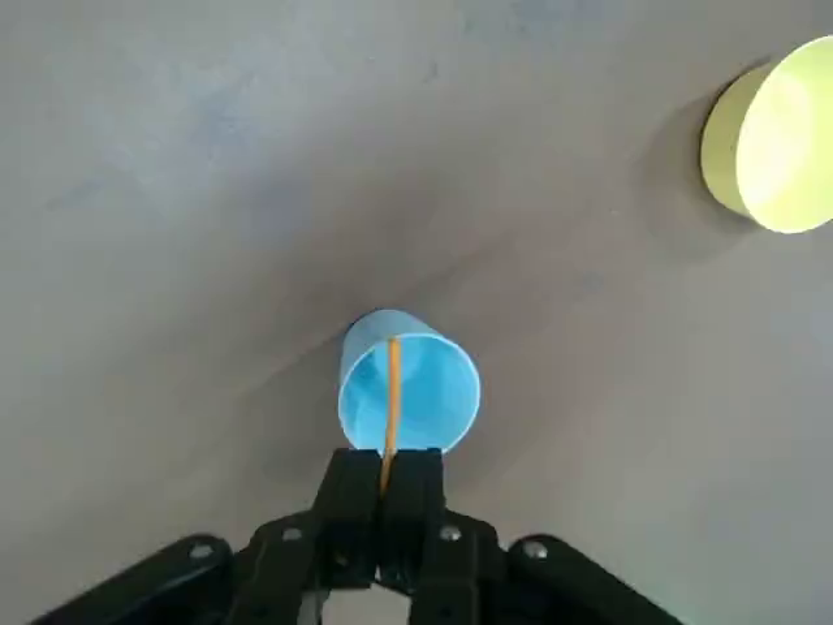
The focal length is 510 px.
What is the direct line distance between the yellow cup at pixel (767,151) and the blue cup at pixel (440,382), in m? ~0.29 m.
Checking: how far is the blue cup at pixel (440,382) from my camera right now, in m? ~0.31 m.
